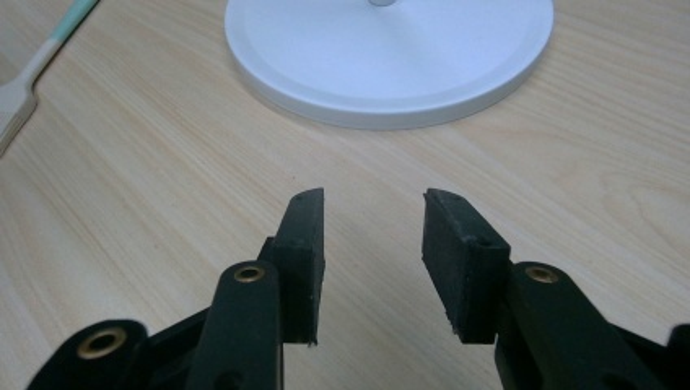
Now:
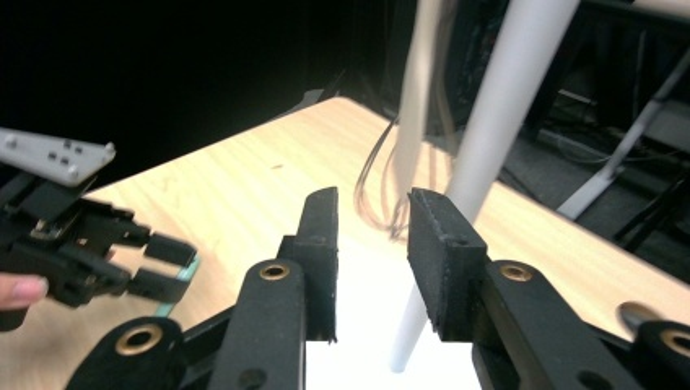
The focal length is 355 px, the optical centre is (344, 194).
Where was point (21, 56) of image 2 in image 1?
out of view
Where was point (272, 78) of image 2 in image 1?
out of view
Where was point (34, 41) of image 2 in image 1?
out of view
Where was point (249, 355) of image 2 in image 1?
on the gripper
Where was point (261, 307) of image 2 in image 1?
on the gripper
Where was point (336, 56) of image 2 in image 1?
out of view
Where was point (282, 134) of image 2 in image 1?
out of view
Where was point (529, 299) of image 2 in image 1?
on the gripper
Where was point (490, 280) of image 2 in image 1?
on the gripper
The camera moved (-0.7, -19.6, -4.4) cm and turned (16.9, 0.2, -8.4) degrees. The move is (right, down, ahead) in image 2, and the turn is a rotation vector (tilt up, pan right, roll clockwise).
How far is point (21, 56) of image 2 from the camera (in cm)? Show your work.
Match in image 1: out of view, so can't triangulate
Depth by eye ≈ 93.1 cm
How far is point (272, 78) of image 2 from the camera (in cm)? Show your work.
Match in image 1: out of view, so can't triangulate
Depth by eye ≈ 154.1 cm
